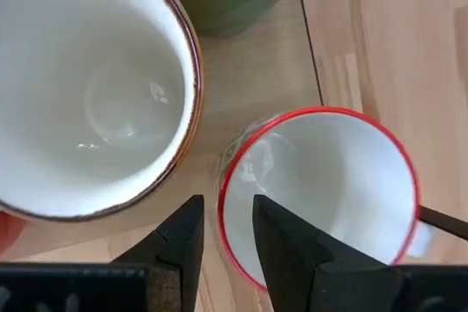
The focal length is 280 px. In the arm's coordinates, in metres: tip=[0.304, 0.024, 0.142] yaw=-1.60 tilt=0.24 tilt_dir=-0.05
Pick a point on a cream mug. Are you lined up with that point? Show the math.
Cream mug: pixel (11, 82)
Where the gripper would land: (231, 206)
Error right in the picture ≈ -0.092 m
Error up in the picture ≈ 0.051 m
Picture right, in the arm's axes = (cos(yaw), sin(yaw)) = (cos(-1.60), sin(-1.60)) = (-0.029, -1.000)
Picture up, in the arm's axes = (-sin(yaw), cos(yaw)) = (1.000, -0.029)
Move = error right × picture right + error up × picture up = -0.092 × (-0.029, -1.000) + 0.051 × (1.000, -0.029) = (0.054, 0.091) m
Goal = tip + move = (0.304, 0.024) + (0.054, 0.091) = (0.358, 0.115) m
Length of the move = √(0.054² + 0.091²) = 0.106 m
Lined up (within 0.02 m)? 0.106 ≥ 0.02, so no
